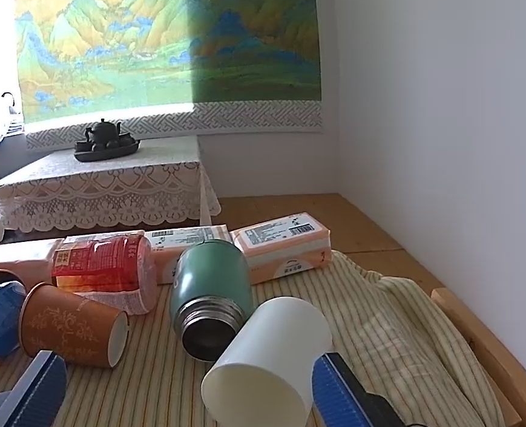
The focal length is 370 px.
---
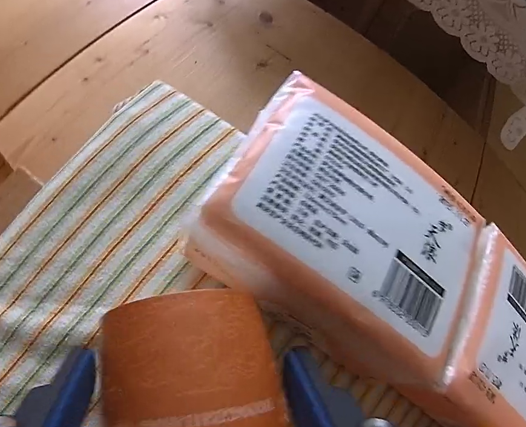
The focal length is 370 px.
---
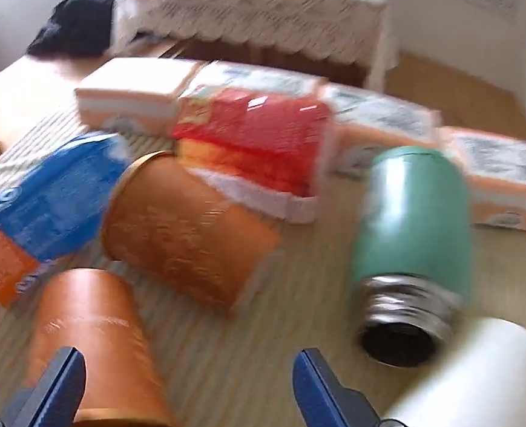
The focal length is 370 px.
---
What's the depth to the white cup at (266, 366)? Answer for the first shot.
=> 21.1 cm.
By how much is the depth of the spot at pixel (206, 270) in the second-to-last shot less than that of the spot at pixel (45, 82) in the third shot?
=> 94.2 cm.
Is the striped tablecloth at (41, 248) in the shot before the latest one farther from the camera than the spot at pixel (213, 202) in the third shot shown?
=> No.
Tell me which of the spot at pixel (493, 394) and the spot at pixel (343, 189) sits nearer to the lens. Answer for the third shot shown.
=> The spot at pixel (493, 394).
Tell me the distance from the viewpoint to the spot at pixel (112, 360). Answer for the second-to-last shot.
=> 9.5 cm.
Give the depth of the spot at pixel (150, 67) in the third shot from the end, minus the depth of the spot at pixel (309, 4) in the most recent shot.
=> 78.5 cm.
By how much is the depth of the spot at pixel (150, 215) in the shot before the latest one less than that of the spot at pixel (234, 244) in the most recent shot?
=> 2.8 cm.
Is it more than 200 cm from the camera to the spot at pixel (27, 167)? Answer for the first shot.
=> No.
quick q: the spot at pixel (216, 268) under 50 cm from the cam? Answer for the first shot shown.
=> Yes.
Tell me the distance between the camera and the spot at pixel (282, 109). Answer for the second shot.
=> 14.0 cm.
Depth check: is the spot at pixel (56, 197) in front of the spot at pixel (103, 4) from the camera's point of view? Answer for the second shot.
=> Yes.
